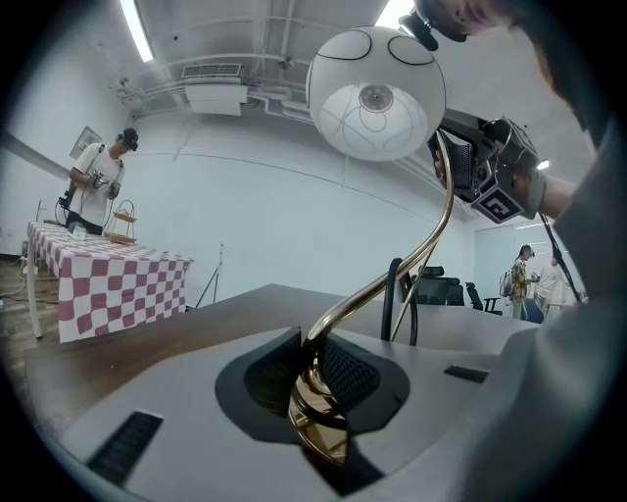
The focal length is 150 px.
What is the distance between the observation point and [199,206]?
1574 millimetres

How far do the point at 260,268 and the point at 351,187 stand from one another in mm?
1722

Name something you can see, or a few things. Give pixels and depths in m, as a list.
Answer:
- brass stem [437, 229]: 0.122 m

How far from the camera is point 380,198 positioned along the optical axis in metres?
2.214

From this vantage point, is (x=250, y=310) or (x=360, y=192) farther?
(x=360, y=192)

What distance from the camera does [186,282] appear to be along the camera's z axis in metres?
0.936

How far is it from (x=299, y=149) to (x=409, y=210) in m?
2.158

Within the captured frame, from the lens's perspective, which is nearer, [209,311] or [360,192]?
[209,311]

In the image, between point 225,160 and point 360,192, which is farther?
point 360,192

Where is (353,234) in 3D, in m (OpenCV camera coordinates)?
(0.571, -0.221, 2.048)

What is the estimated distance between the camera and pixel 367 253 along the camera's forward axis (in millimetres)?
2087

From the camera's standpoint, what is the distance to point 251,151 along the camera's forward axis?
5.791 ft

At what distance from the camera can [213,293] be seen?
5.092 feet

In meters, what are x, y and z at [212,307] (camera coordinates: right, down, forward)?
(-0.245, 0.139, 0.306)

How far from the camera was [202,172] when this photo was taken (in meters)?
1.591

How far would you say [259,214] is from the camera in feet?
5.776

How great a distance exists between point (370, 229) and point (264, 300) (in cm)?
202.0

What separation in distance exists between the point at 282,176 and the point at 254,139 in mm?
773
